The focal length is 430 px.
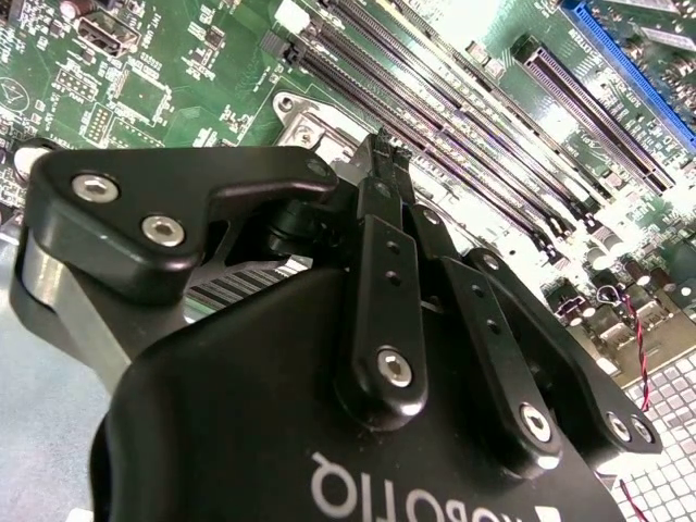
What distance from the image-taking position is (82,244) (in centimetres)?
7.0

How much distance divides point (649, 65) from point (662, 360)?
14.4cm

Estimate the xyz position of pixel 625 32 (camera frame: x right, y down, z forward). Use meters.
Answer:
(0.084, -0.068, 0.128)

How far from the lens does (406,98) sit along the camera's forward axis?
0.161 metres

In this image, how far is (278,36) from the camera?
0.134 m

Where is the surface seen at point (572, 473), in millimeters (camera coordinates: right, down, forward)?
(43, 41, 81)

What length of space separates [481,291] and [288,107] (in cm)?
10.4

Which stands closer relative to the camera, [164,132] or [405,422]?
[405,422]

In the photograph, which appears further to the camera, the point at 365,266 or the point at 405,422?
the point at 365,266

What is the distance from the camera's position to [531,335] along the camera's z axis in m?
0.110

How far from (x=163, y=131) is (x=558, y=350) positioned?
0.157m

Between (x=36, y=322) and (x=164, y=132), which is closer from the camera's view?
(x=36, y=322)

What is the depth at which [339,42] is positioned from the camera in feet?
0.485

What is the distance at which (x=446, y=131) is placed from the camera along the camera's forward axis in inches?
6.65

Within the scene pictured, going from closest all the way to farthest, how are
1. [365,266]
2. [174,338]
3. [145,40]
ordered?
1. [174,338]
2. [365,266]
3. [145,40]

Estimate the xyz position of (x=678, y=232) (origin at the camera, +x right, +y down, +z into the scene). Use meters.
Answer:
(0.159, -0.013, 0.203)

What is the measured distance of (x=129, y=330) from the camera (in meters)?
0.070

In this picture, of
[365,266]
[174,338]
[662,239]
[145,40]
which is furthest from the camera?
[662,239]

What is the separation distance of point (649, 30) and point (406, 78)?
0.073m

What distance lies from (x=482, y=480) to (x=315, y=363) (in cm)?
3.3

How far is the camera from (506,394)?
7.7cm

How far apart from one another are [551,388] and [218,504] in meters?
0.085

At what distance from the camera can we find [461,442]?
0.241ft
